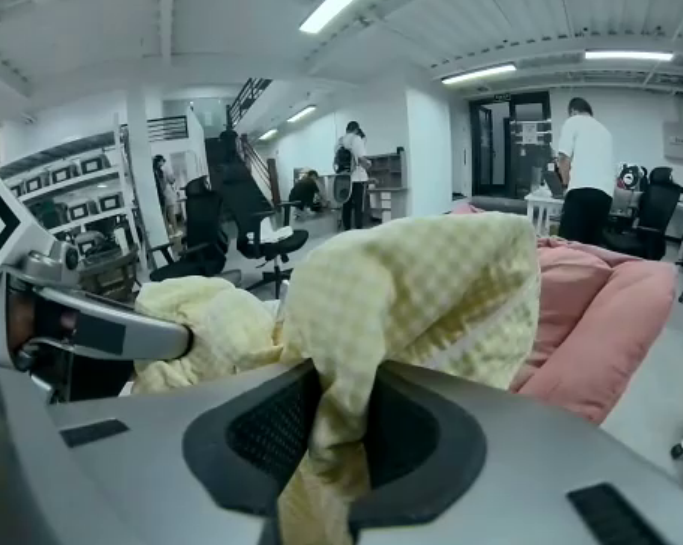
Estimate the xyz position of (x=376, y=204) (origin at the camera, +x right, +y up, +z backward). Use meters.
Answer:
(0.606, 1.163, -3.730)

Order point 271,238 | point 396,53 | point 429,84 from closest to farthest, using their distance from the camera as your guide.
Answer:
point 271,238 < point 396,53 < point 429,84

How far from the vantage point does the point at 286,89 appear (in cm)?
336.0

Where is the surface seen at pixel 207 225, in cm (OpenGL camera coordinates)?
(-113.2, 37.8, -171.7)

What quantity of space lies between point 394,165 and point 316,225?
167.2 cm

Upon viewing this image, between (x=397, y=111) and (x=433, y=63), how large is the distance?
1.200 m

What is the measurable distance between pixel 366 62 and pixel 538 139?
3.726 metres

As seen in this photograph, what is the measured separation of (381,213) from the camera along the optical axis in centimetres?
369.9

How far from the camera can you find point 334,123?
421.6 cm

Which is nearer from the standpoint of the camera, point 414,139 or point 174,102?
point 414,139

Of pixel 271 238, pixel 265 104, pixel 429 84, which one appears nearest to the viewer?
pixel 271 238

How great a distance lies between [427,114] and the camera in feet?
10.591

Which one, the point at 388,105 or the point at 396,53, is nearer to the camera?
the point at 396,53

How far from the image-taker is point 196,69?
2.025m

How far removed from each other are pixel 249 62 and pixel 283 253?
297.7 centimetres

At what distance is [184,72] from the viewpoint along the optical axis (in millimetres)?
1974

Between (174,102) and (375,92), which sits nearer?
(375,92)

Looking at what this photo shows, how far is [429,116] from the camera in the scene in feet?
10.700

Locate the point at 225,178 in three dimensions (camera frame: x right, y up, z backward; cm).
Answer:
(-98.1, 76.9, -167.6)

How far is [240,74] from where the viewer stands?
2.329 m

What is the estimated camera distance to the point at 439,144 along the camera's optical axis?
3.584 meters

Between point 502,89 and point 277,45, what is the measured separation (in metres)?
4.050

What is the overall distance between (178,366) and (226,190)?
186.7 cm
